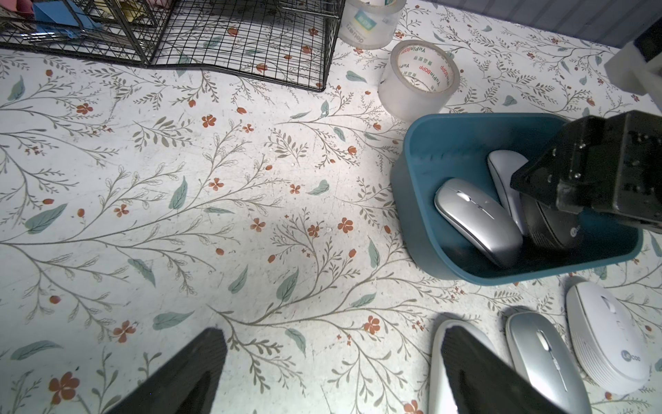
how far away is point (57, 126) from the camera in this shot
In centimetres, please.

24.1 centimetres.

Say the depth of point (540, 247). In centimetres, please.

26.8 centimetres.

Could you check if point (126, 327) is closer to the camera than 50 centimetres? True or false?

True.

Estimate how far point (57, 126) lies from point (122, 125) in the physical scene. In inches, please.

2.3 inches.

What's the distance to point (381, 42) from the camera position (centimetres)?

36.1 centimetres.

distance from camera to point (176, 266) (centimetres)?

21.4 centimetres.

